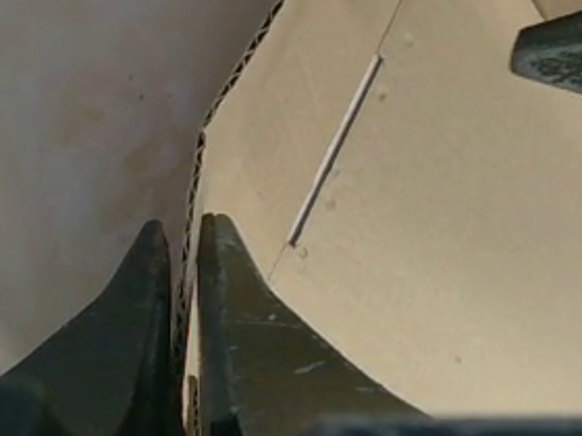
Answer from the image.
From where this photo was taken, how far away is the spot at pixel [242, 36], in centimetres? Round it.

The depth is 21 centimetres.

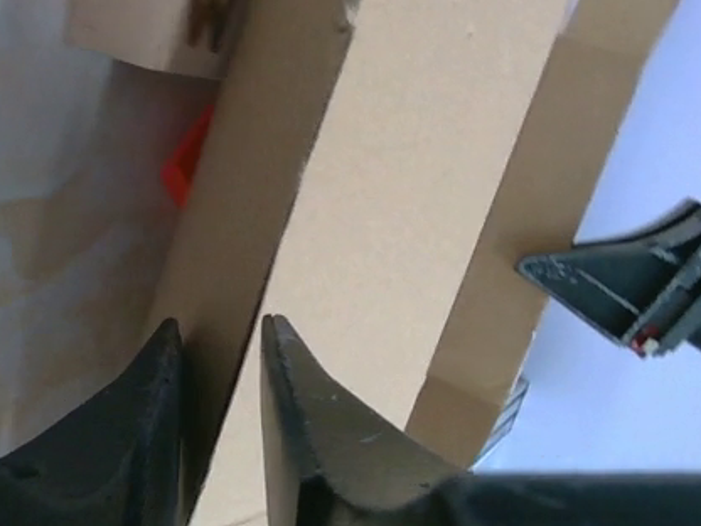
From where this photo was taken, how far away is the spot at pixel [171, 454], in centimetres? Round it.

The depth is 8 centimetres.

